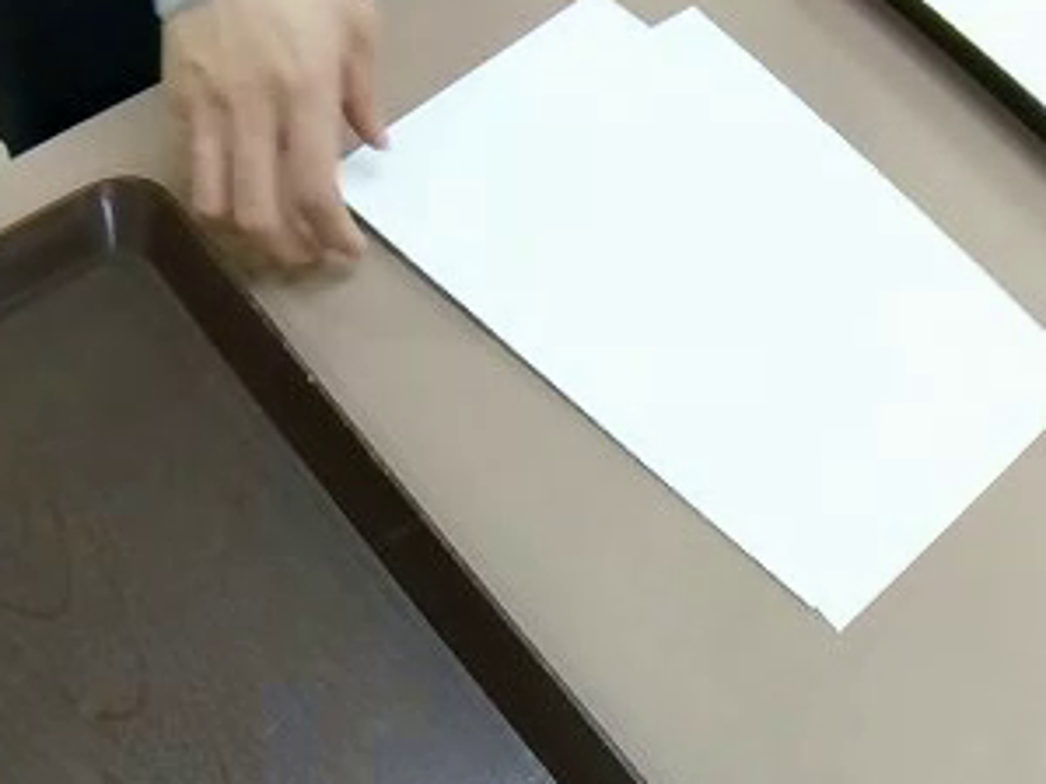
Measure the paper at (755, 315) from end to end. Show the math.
True span ≈ 32.2 cm
Edge pixels: (480, 67), (966, 505)
Apparent span = sqrt((966 - 480)^2 + (505 - 67)^2) = 654 px
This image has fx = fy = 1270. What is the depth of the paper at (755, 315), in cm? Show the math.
Distance = focal length * true span / apparent span = 1270 * 32.2 / 654 = 62.5 cm
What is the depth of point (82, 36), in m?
0.75
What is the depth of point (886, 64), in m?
0.68
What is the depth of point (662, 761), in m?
0.48
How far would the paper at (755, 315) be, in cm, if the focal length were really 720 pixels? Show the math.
Distance = focal length * true span / apparent span = 720 * 32.2 / 654 = 35.4 cm
